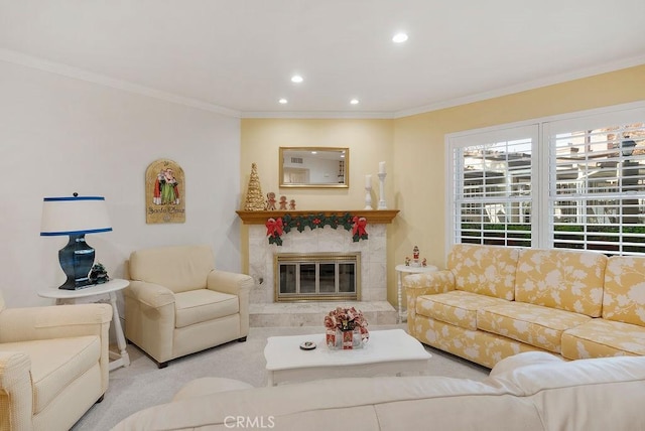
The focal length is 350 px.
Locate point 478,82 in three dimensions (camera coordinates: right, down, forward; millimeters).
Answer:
(1594, -1367, 3607)

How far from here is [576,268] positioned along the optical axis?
2.93 m

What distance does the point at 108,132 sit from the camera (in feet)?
11.6

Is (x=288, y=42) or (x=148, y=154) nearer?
(x=288, y=42)

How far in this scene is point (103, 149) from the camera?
350cm

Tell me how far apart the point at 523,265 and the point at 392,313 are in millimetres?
1545

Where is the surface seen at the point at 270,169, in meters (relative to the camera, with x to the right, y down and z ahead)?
(-0.70, -0.61, 4.72)

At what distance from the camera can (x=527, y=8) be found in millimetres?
2293

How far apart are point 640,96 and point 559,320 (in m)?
2.07

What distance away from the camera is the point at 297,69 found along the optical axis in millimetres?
3273

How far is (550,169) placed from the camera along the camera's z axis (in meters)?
3.53

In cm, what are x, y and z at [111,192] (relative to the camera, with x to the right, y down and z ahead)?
(-215, -23, 358)

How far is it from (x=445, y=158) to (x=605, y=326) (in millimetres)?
2399

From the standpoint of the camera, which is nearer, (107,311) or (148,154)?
(107,311)

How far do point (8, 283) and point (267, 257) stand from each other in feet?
8.26

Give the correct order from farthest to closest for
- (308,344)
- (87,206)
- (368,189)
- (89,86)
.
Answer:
1. (368,189)
2. (89,86)
3. (87,206)
4. (308,344)

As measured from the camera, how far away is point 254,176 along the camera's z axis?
454cm

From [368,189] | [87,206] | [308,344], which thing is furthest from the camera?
[368,189]

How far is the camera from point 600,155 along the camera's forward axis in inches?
127

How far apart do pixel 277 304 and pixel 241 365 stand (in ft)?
4.59

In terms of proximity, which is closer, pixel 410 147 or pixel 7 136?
pixel 7 136

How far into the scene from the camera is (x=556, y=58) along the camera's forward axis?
120 inches

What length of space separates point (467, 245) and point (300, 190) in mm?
2181
